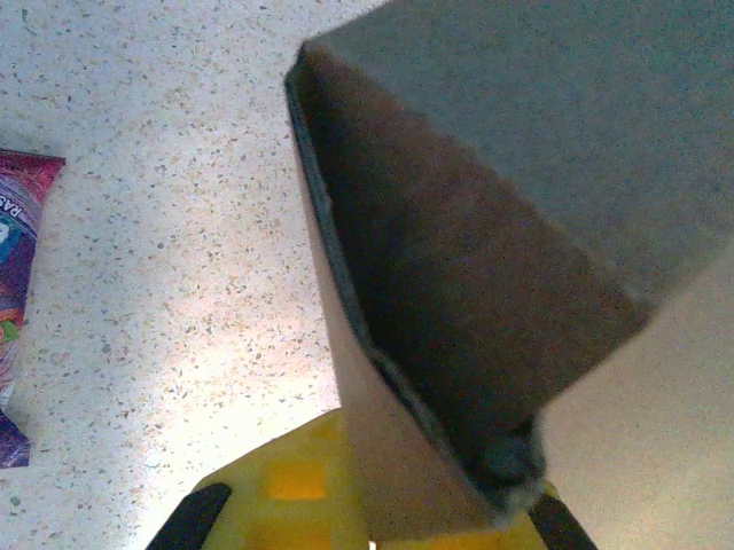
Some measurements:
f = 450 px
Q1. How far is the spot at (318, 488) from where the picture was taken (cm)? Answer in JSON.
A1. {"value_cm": 6.8}

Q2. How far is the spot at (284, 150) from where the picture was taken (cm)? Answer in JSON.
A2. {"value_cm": 28.6}

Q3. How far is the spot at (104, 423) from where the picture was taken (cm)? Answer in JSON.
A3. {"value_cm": 24.4}

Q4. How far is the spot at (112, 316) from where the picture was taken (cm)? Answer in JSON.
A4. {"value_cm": 24.3}

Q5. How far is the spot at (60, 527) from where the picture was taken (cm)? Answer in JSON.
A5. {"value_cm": 23.6}

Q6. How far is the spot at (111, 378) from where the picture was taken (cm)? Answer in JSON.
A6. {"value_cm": 24.4}

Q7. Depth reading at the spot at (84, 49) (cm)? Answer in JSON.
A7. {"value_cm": 22.9}

